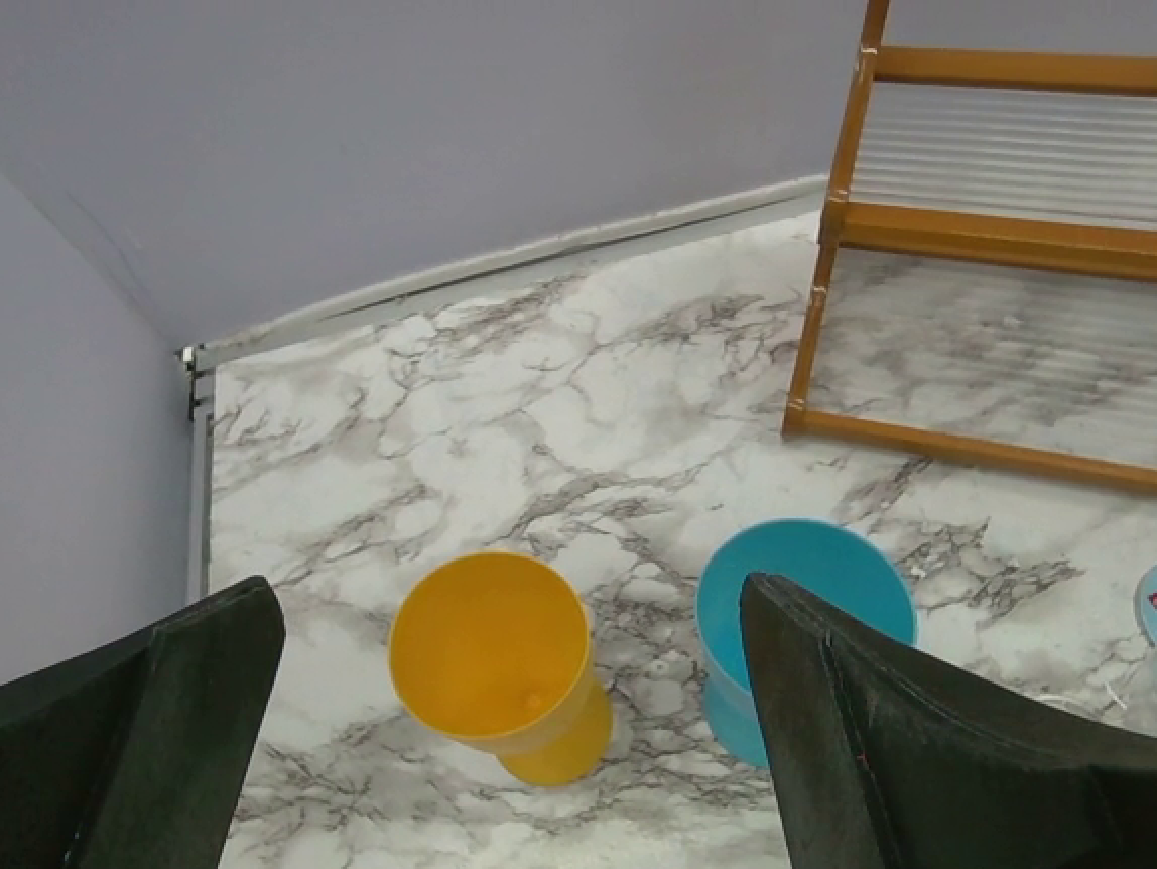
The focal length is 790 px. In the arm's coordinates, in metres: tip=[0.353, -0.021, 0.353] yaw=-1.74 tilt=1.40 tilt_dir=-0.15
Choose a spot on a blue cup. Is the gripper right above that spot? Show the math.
Blue cup: at (833, 563)
Going straight down, the gripper lands at: (629, 827)
Offset right in the picture: about 0.103 m
Offset up in the picture: about 0.082 m
Picture right, in the arm's axes = (cos(yaw), sin(yaw)) = (cos(-1.74), sin(-1.74)) = (-0.168, -0.986)
Picture up, in the arm's axes = (-sin(yaw), cos(yaw)) = (0.986, -0.168)
Move = offset right * picture right + offset up * picture up = 0.103 * (-0.168, -0.986) + 0.082 * (0.986, -0.168) = (0.064, -0.115) m
Target = tip + move = (0.353, -0.021) + (0.064, -0.115) = (0.417, -0.136) m
Distance to move = sqrt(0.064^2 + (-0.115)^2) = 0.132 m
Lined up (within 0.02 m)? 0.132 >= 0.02, so no
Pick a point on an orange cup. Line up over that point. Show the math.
Orange cup: at (488, 646)
Going straight down, the gripper lands at: (629, 827)
Offset right in the picture: about -0.058 m
Offset up in the picture: about 0.073 m
Picture right, in the arm's axes = (cos(yaw), sin(yaw)) = (cos(-1.74), sin(-1.74)) = (-0.168, -0.986)
Picture up, in the arm's axes = (-sin(yaw), cos(yaw)) = (0.986, -0.168)
Move = offset right * picture right + offset up * picture up = -0.058 * (-0.168, -0.986) + 0.073 * (0.986, -0.168) = (0.082, 0.045) m
Target = tip + move = (0.353, -0.021) + (0.082, 0.045) = (0.435, 0.024) m
Distance to move = sqrt(0.082^2 + 0.045^2) = 0.094 m
Lined up before moving (within 0.02 m)? 0.094 >= 0.02, so no
